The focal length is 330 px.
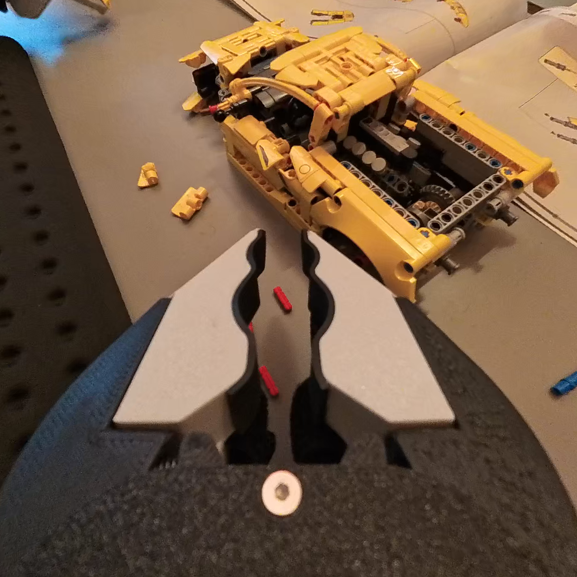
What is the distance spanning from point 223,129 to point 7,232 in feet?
0.460

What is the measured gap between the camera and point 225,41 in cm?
23.7

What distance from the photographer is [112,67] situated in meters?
0.287

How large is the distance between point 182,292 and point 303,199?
4.00 inches

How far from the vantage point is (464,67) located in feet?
0.827

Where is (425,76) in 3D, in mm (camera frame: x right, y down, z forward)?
(109, -172, 250)

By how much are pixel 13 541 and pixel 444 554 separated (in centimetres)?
6.1

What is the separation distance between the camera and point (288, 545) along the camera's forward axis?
1.84 inches

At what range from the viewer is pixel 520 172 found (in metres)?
0.168

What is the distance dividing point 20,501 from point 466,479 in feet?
0.237

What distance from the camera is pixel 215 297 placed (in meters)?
0.095

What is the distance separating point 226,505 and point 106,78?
0.355 meters

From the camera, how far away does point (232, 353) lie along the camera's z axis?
79mm

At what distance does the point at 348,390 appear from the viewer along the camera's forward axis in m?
0.071

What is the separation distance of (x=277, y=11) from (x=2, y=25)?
0.287 meters

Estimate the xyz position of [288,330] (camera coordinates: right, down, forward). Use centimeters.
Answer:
(0.0, 2.1, 18.0)

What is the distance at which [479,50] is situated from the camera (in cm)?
25.7

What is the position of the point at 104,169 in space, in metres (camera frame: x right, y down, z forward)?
(-0.135, -0.089, 0.233)
